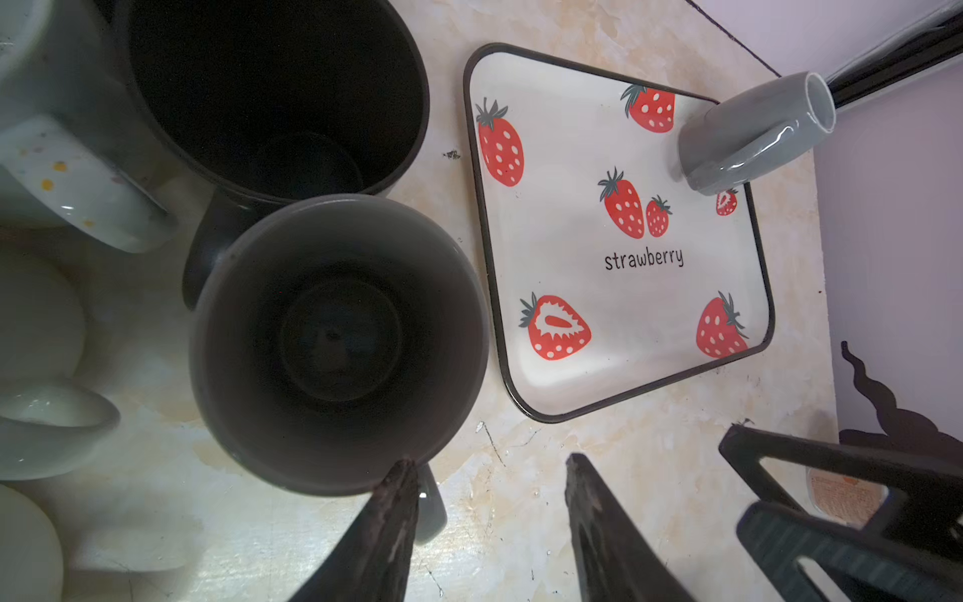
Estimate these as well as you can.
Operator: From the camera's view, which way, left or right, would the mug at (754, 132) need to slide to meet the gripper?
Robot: left
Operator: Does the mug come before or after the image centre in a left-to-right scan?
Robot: after
